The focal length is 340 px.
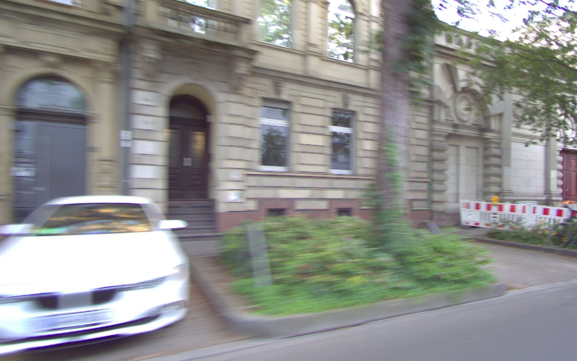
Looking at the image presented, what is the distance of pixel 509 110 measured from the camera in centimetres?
1563

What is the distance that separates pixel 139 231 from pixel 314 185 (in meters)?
7.36

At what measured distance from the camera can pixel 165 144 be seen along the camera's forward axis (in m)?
10.7

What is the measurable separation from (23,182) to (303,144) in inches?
286

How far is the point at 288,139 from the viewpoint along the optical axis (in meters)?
10.8

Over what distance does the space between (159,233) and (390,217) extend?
3302 millimetres

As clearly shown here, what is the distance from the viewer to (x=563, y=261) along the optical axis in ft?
24.6

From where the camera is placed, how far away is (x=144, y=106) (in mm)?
8808

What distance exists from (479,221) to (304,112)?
25.9 feet

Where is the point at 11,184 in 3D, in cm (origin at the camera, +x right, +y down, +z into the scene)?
(-632, 9, 808)

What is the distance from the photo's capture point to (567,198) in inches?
721

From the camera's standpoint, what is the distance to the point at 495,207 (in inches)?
482

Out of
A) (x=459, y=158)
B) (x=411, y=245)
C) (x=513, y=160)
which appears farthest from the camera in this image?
(x=513, y=160)

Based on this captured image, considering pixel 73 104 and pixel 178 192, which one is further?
pixel 178 192

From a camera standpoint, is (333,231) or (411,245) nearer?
(411,245)

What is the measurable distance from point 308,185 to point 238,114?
3.07 metres

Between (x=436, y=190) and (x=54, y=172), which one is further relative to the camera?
(x=436, y=190)

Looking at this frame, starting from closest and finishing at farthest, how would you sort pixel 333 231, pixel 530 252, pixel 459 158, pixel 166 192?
pixel 333 231 → pixel 530 252 → pixel 166 192 → pixel 459 158

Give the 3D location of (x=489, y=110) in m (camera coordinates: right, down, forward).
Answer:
(8.98, -2.98, 14.72)

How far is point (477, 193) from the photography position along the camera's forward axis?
48.9 ft

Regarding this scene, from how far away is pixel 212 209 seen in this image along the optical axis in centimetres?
988

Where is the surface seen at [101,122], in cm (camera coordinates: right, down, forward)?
(-446, -134, 838)

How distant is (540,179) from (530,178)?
0.87m
